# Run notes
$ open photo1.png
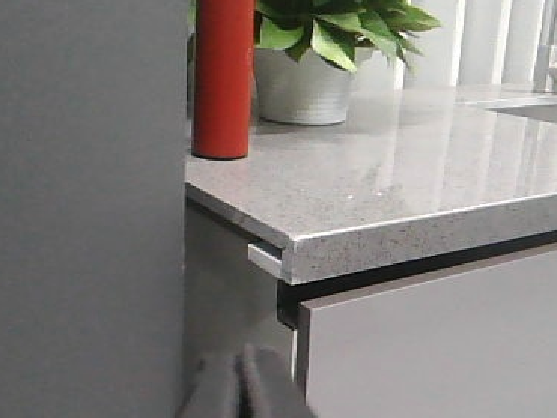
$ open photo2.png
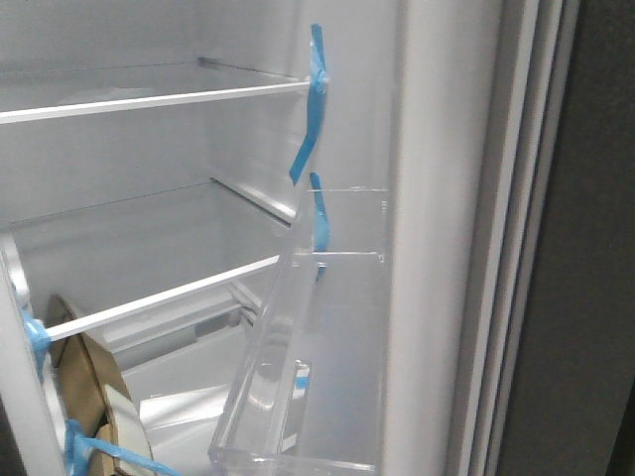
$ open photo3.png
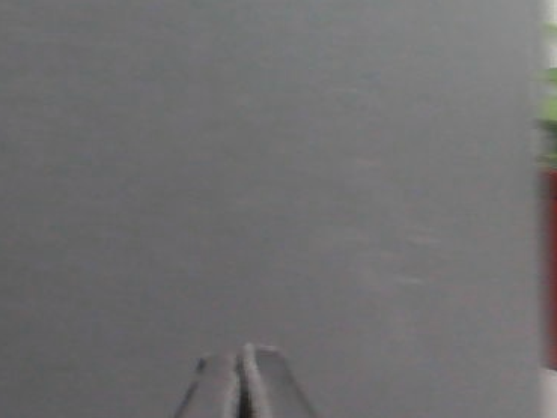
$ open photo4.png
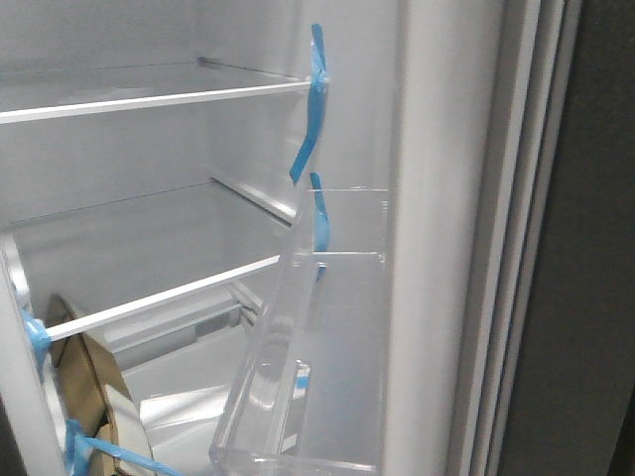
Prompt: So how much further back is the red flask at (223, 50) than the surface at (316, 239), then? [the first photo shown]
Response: 17.9 cm

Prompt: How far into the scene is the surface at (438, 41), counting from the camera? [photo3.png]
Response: 43.7 cm

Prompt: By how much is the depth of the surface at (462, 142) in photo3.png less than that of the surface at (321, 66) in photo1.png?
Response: 59.2 cm

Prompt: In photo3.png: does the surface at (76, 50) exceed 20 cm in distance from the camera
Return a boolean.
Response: true

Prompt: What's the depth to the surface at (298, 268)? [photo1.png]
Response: 67.4 cm

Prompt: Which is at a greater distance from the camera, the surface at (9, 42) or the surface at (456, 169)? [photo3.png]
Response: the surface at (456, 169)

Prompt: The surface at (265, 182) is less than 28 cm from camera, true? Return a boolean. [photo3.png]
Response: false

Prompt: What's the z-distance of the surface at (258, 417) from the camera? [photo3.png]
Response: 9.1 cm

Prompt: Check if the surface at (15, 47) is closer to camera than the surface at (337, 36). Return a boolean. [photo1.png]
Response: true

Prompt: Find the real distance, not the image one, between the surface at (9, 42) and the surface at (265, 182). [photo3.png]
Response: 14.7 cm

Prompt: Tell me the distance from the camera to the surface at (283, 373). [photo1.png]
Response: 10.1 cm

